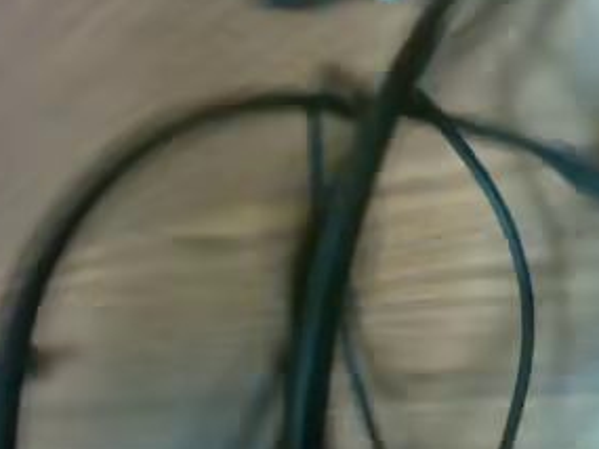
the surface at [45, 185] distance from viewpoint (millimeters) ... 308
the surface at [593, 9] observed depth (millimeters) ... 167
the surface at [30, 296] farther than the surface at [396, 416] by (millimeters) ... 99
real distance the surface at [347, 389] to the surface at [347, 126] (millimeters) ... 95
